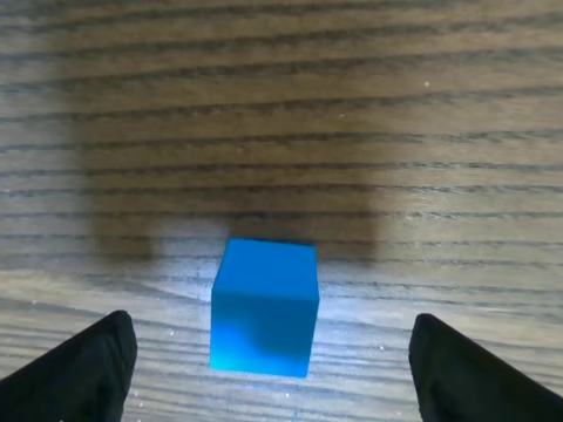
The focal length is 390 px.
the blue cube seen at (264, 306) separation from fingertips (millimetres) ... 11
